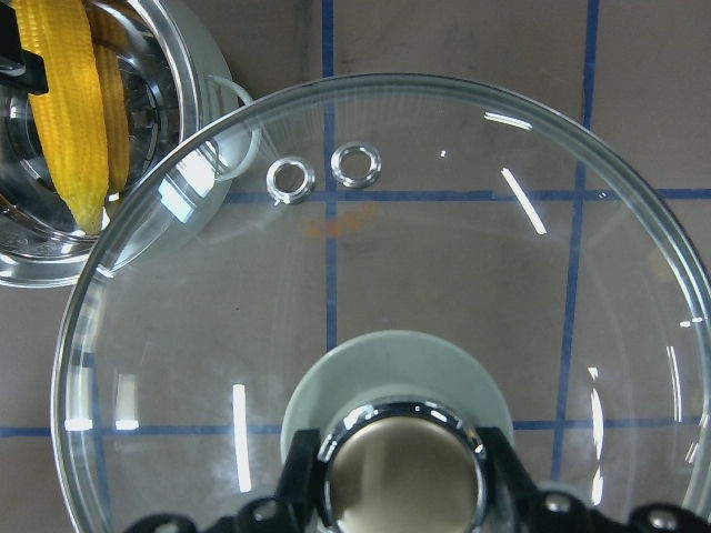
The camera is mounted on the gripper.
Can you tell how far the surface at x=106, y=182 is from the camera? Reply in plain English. The z-distance from the camera to the surface at x=106, y=182 is 40.3 cm.
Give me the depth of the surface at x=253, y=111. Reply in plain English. The range from the camera to the surface at x=253, y=111 is 19.4 cm.
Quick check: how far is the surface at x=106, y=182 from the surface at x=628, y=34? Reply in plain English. A string stretched from the surface at x=106, y=182 to the surface at x=628, y=34 would measure 46.6 cm.
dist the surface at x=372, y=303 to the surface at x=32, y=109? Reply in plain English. The surface at x=372, y=303 and the surface at x=32, y=109 are 30.3 cm apart.
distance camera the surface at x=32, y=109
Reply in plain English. From where the picture was taken, the surface at x=32, y=109 is about 37.9 cm away.
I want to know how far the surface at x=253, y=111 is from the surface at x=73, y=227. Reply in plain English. The direct distance between the surface at x=253, y=111 and the surface at x=73, y=227 works out to 28.8 cm.
